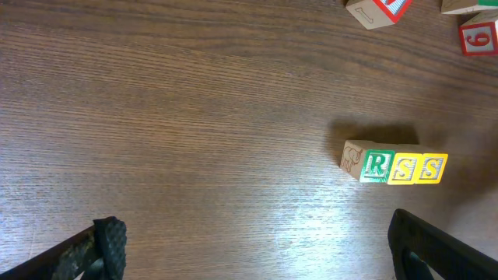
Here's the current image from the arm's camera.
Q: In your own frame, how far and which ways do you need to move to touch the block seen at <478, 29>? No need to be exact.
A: 21cm right, 6cm up, 18cm forward
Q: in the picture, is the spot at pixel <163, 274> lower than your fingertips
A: yes
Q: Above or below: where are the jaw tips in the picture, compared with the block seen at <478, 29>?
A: below
